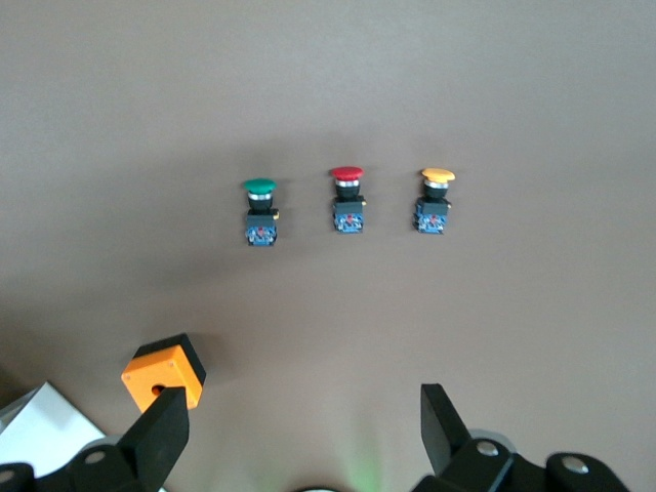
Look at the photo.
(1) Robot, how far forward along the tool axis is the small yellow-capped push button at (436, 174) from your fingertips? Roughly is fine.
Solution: 33 cm
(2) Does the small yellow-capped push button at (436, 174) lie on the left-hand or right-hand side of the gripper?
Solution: Right
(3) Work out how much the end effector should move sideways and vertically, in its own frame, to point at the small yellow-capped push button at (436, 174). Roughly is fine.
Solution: Right 14 cm, up 11 cm
